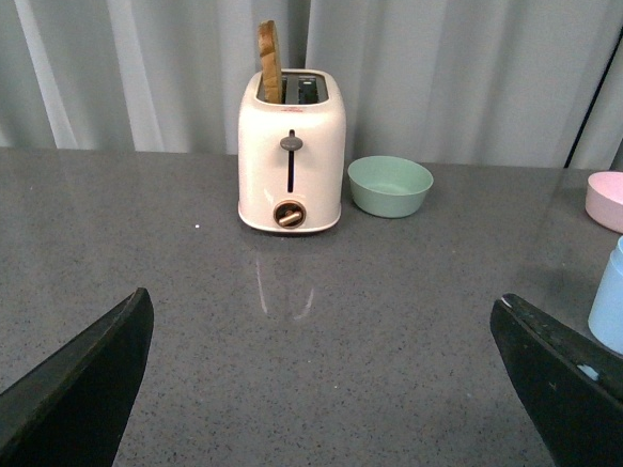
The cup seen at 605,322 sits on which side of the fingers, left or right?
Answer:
right
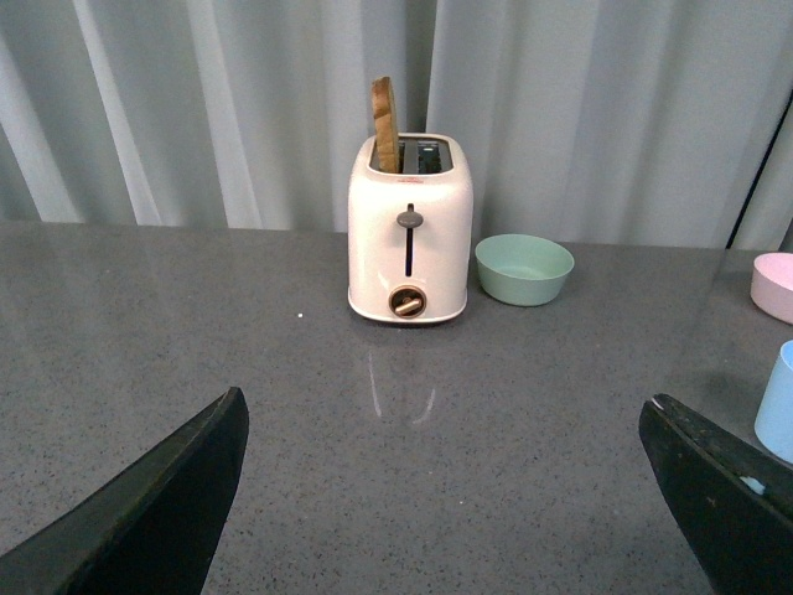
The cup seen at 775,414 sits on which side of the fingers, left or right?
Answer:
right
